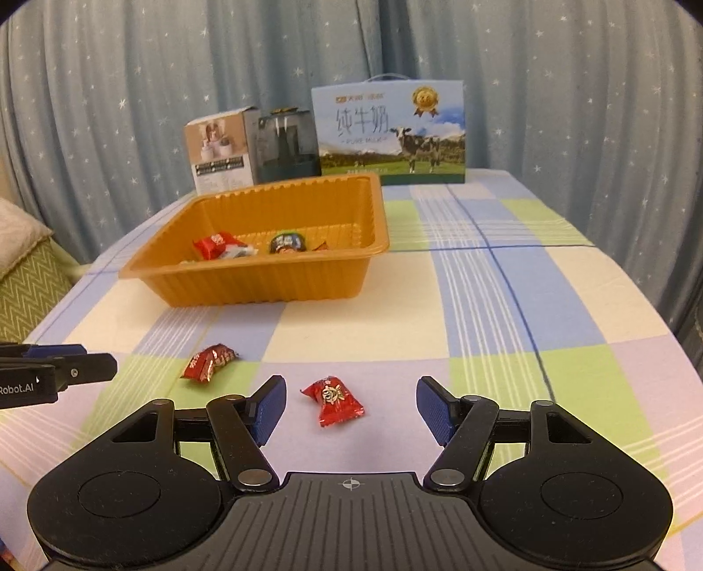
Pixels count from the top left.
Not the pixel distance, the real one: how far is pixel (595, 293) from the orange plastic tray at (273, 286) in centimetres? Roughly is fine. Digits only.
33

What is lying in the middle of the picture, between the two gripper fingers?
It is a small sweet in a shiny red wrapper.

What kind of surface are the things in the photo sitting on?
A table with a checked, pastel-coloured cloth

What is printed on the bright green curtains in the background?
The curtains are grey-blue, not green; they have small stars.

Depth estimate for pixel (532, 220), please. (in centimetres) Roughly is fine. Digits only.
42

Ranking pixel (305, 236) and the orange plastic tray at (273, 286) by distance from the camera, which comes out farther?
pixel (305, 236)

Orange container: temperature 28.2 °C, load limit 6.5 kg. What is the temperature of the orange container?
The orange container's temperature is 28.2 °C.

